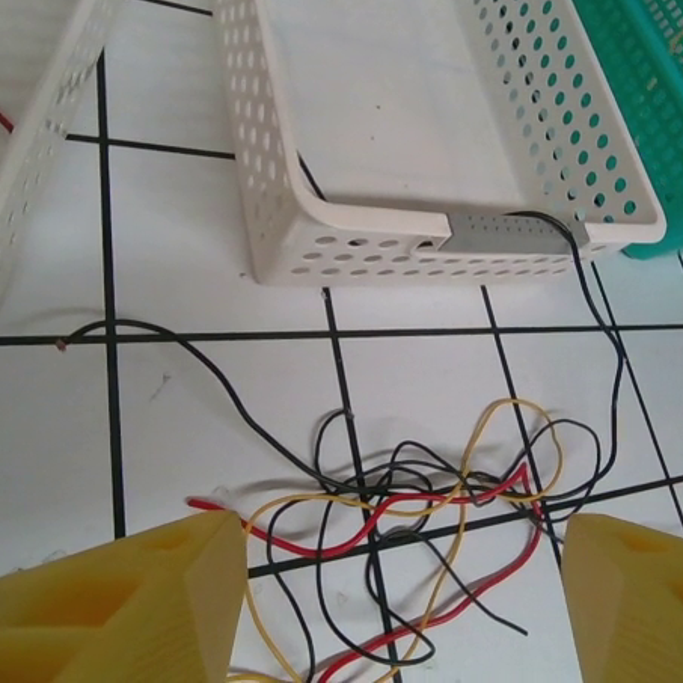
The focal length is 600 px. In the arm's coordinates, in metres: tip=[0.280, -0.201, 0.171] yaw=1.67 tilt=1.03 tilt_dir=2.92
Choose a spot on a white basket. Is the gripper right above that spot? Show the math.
White basket: at (413, 76)
Going straight down, the gripper lands at: (196, 598)
Offset right in the picture ≈ 0.089 m
Offset up in the picture ≈ 0.317 m
Picture right, in the arm's axes = (cos(yaw), sin(yaw)) = (cos(1.67), sin(1.67)) = (-0.099, 0.995)
Picture up, in the arm's axes = (-sin(yaw), cos(yaw)) = (-0.995, -0.099)
Move = offset right × picture right + offset up × picture up = 0.089 × (-0.099, 0.995) + 0.317 × (-0.995, -0.099) = (-0.324, 0.057) m
Target = tip + move = (0.280, -0.201) + (-0.324, 0.057) = (-0.044, -0.144) m
Length of the move = √((-0.324)² + 0.057²) = 0.329 m
Lined up (within 0.02 m)? 0.329 ≥ 0.02, so no
